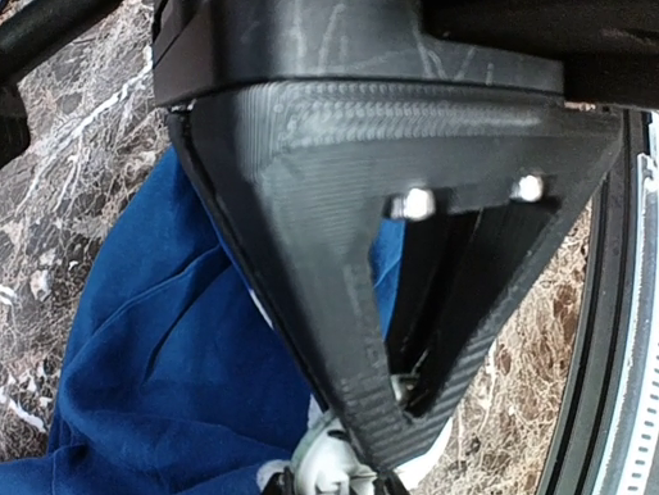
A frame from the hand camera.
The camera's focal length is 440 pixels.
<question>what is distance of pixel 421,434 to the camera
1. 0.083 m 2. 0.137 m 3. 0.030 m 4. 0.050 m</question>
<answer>1</answer>
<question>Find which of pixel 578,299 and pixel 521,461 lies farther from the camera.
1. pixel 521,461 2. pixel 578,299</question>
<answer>2</answer>
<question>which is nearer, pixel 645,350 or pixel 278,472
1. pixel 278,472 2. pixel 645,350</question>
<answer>1</answer>
